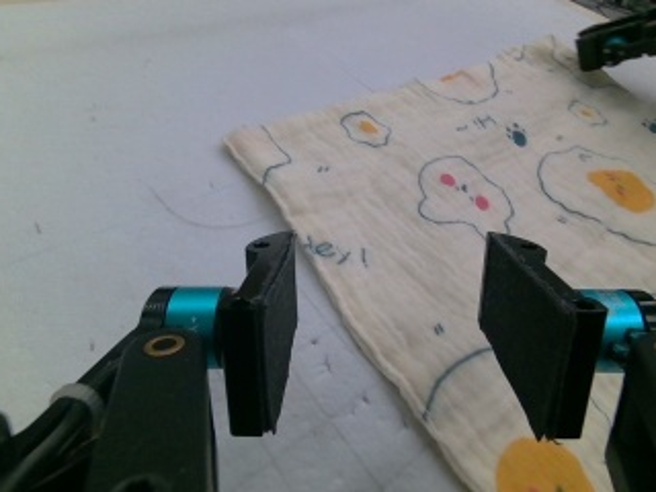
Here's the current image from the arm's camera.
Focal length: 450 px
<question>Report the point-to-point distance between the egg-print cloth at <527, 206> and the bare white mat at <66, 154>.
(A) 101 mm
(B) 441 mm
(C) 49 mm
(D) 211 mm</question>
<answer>(D)</answer>
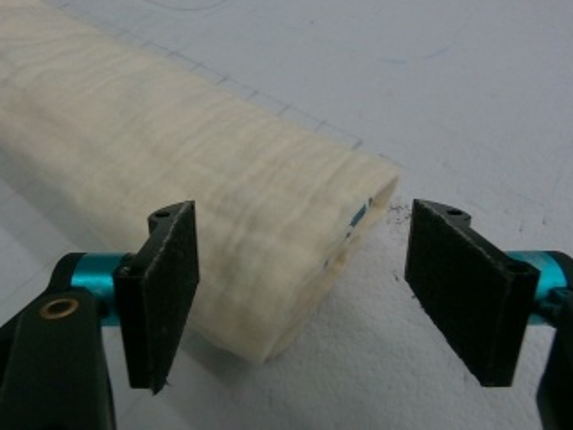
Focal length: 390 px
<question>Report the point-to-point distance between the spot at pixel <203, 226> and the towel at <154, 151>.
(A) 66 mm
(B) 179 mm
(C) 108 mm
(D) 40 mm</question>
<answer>(D)</answer>
